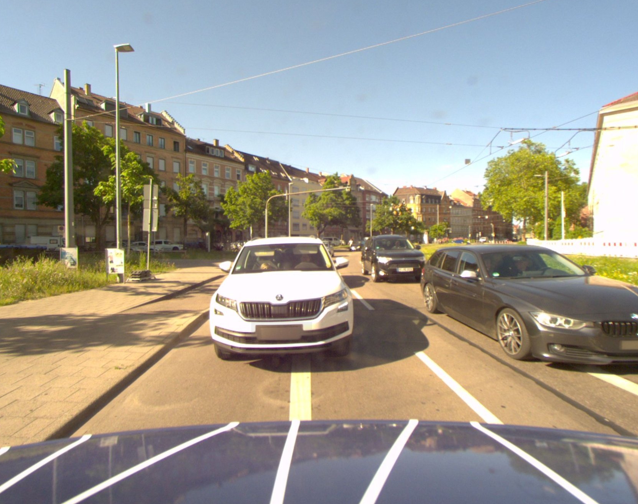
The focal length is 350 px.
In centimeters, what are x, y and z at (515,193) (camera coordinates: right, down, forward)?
(3081, -922, 5704)

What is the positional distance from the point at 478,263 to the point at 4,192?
158 feet

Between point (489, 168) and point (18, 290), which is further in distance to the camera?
point (489, 168)

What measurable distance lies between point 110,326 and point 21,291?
4.28m

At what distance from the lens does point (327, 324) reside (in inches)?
159

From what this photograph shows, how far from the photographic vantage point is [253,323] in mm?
3903

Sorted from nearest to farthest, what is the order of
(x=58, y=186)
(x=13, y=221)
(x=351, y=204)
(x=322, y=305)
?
1. (x=322, y=305)
2. (x=58, y=186)
3. (x=13, y=221)
4. (x=351, y=204)

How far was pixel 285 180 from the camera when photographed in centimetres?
7560

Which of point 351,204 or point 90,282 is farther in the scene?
point 351,204

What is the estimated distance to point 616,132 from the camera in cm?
3180

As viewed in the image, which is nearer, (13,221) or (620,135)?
(620,135)

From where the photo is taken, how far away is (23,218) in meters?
37.2

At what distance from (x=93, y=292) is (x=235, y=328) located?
8896 mm

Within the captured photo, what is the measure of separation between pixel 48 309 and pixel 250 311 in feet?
22.4

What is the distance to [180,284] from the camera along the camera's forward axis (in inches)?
513

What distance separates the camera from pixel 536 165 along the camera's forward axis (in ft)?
185

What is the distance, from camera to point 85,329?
20.8 ft

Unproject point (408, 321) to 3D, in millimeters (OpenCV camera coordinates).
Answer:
(1768, 1396, 7149)

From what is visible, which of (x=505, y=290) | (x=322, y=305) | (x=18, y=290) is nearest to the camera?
(x=322, y=305)

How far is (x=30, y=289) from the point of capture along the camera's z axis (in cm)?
901

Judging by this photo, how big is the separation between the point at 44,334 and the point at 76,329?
0.51m

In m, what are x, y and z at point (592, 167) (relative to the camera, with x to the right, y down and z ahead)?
(42.66, -13.28, 57.52)

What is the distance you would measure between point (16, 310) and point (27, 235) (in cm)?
4010
